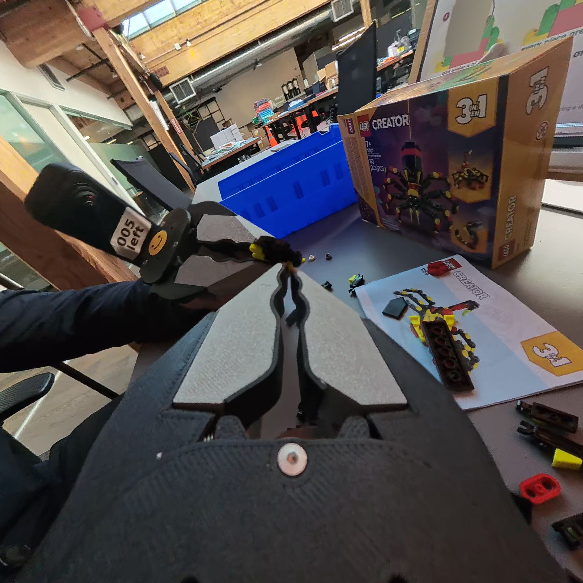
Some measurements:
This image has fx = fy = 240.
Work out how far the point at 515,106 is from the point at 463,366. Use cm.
Just about 15.8 cm.

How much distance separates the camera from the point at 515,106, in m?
It's 0.143 m away.

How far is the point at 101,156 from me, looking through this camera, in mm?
I'd say 4682 mm.

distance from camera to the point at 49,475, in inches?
The point at 49,475 sits about 14.4 in away.

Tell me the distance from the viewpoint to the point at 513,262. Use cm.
20.9 cm.

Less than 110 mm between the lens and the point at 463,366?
no

